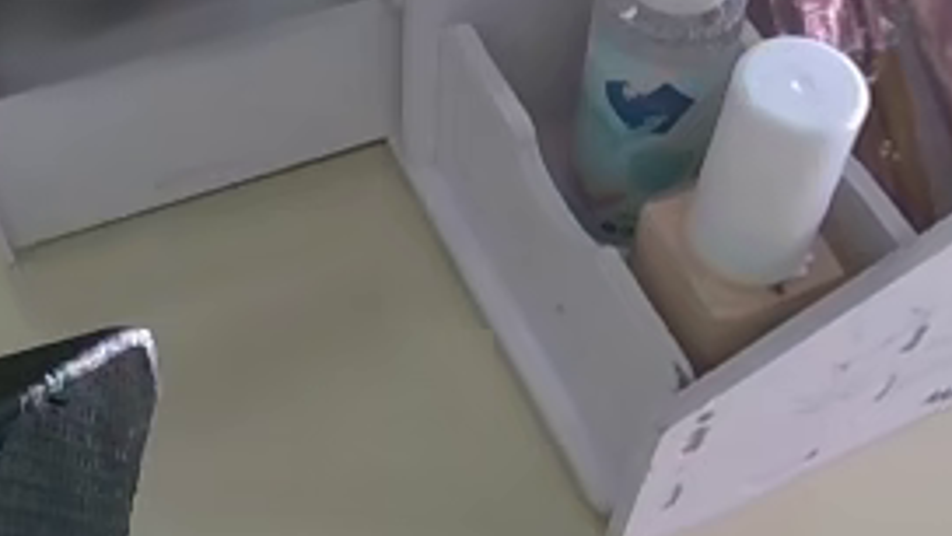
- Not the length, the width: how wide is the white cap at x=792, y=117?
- 2.5 cm
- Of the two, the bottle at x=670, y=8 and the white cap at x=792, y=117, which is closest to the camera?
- the white cap
